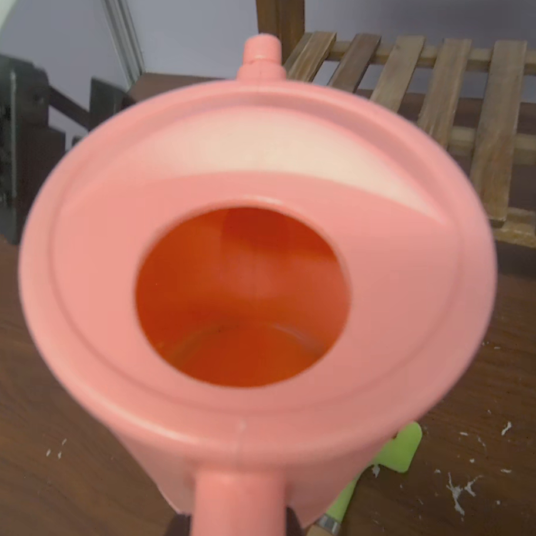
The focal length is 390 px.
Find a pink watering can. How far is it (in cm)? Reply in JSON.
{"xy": [215, 216], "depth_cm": 9.0}
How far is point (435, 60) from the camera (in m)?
0.307
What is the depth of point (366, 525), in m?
0.290
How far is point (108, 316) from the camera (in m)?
0.069
